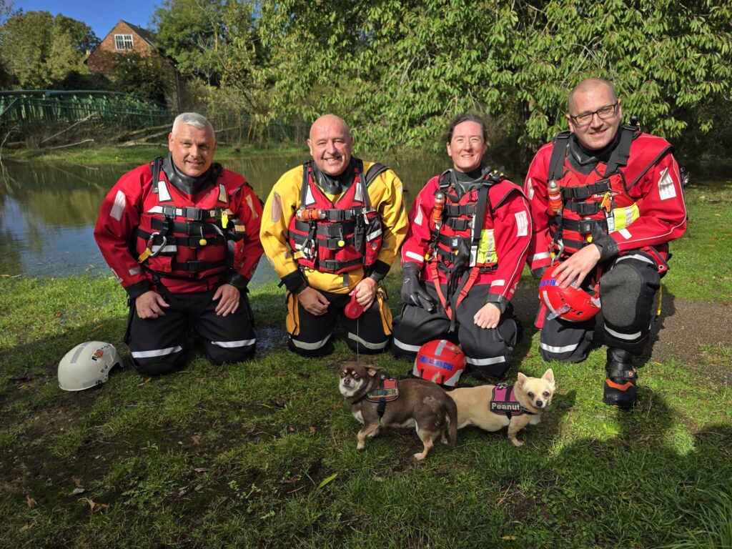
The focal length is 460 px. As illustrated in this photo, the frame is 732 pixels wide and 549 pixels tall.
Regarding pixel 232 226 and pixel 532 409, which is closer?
pixel 532 409

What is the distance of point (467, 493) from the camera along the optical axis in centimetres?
291

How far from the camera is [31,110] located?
94.3ft

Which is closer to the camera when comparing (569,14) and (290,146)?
(569,14)

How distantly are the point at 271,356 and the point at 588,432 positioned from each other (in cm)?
313

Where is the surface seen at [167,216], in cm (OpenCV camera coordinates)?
(-193, -56, 446)

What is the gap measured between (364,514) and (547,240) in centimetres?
316

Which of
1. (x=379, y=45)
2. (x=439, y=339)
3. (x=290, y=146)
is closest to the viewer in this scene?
(x=439, y=339)

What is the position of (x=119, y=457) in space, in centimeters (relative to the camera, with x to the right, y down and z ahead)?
(-182, 136, 341)

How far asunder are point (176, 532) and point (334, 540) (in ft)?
3.13

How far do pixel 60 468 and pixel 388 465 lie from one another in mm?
2378

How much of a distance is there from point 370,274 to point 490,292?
1.26 m

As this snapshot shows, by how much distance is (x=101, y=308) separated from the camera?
21.4ft

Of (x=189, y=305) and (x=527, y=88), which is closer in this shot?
(x=189, y=305)

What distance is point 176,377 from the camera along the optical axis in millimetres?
4590

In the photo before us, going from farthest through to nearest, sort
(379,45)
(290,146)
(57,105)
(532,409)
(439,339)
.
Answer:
(290,146), (57,105), (379,45), (439,339), (532,409)

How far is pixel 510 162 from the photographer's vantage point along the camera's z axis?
76.1 feet

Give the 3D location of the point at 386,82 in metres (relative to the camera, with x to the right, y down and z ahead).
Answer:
(0.51, -4.77, 11.44)

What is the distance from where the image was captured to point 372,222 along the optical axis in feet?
15.3

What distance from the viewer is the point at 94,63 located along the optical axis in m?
54.5

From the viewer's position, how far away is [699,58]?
9.80m

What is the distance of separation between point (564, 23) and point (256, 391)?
10.3 metres

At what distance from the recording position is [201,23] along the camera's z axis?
48.3m
